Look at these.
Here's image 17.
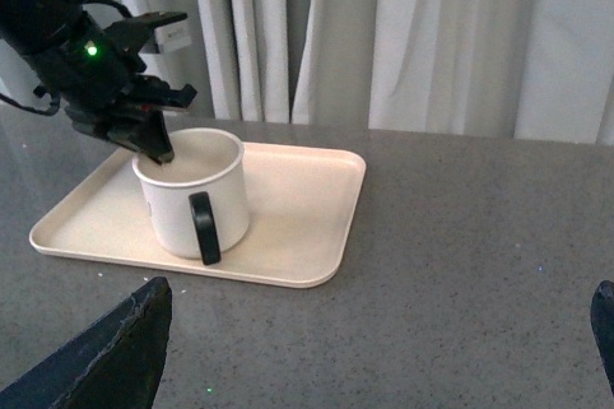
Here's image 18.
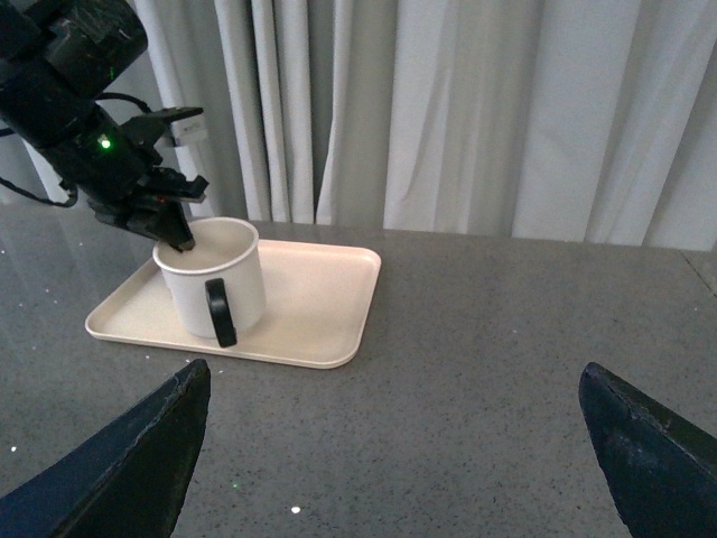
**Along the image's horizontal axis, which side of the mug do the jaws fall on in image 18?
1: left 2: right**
2

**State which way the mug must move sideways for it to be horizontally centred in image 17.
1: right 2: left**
1

